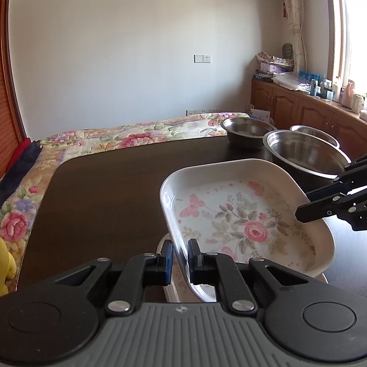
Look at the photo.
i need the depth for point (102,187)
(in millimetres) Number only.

337

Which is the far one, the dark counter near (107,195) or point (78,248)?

dark counter near (107,195)

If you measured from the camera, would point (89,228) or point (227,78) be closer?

point (89,228)

